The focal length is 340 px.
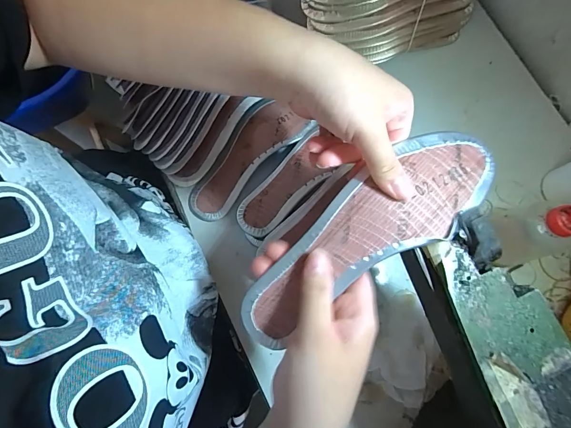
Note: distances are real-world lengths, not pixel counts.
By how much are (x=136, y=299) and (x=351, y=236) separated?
15.9cm

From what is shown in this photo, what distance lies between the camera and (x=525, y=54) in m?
0.485

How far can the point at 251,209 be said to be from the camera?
16.88 inches

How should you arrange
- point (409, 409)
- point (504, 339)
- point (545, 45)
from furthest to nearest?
point (545, 45) → point (409, 409) → point (504, 339)

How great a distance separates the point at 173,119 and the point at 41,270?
11.03 inches

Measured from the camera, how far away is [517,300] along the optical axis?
244mm

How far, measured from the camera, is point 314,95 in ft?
0.725

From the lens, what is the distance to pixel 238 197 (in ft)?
1.436

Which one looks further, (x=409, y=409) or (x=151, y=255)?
(x=409, y=409)

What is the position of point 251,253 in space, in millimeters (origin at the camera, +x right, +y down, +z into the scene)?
(-43, 50, 431)

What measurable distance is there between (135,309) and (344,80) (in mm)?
203

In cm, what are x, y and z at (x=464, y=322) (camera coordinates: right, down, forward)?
(12.7, 7.6, 24.3)

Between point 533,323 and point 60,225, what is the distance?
320 millimetres

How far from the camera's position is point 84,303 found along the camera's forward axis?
22.3 cm

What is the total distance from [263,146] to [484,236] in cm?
28.0

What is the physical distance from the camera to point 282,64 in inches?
8.61

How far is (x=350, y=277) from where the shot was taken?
25.4cm

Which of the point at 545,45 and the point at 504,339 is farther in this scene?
the point at 545,45

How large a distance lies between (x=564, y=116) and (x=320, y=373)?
0.500 m

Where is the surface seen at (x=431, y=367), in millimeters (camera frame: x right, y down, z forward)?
(169, 178, 399)

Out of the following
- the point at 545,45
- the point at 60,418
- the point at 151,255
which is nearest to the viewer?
the point at 60,418

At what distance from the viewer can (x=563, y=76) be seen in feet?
1.490

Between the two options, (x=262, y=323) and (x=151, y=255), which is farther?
(x=151, y=255)
